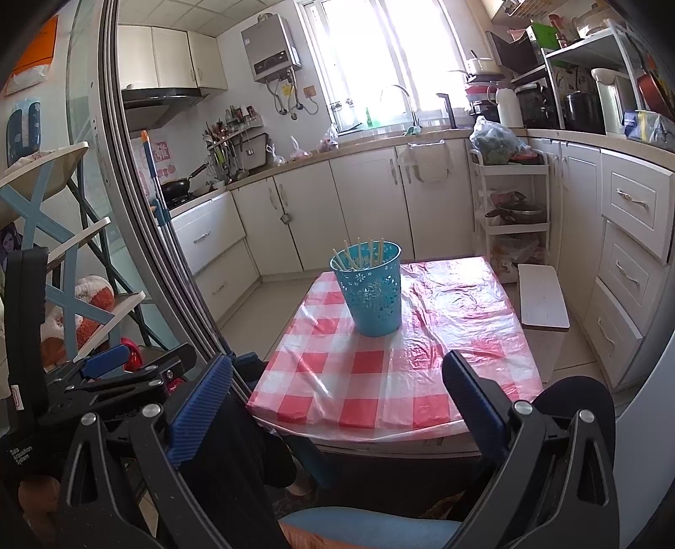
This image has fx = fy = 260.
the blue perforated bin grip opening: 4.4 inches
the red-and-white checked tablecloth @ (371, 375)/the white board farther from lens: the white board
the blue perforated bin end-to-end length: 7.7 inches
